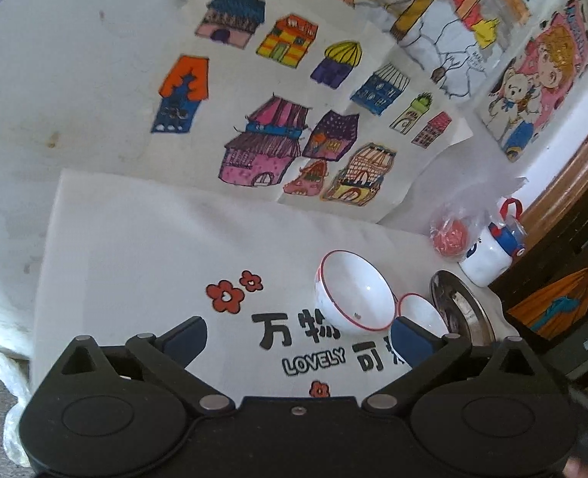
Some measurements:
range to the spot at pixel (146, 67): 18.0 centimeters
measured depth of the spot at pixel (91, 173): 22.1 centimeters
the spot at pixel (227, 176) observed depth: 29.8 centimeters
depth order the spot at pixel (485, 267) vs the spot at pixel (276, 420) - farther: the spot at pixel (485, 267)
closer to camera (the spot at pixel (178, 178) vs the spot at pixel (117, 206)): the spot at pixel (117, 206)
